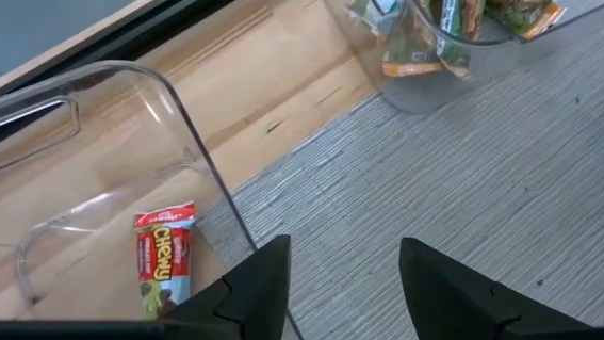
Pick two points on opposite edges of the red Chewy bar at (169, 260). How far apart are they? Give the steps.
Physical span ≈ 3.1 cm
Endpoints: (138, 263), (189, 259)
Apparent span = sqrt((189 - 138)^2 + (263 - 259)^2) = 51 px
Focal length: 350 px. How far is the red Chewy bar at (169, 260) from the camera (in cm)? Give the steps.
Depth = focal length * physical span / apparent span = 350 * 3.1 / 51 = 21.3 cm
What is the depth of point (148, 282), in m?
0.213
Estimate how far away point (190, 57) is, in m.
0.268
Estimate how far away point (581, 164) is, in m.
0.270
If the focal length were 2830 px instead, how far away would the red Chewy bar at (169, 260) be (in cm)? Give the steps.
Depth = focal length * physical span / apparent span = 2830 * 3.1 / 51 = 172.0 cm
